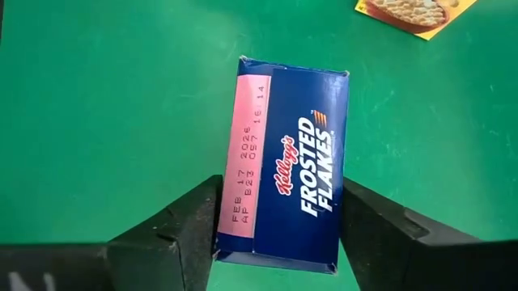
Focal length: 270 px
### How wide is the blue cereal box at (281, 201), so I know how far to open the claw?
3.8 cm

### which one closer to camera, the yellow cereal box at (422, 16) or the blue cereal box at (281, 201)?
The blue cereal box

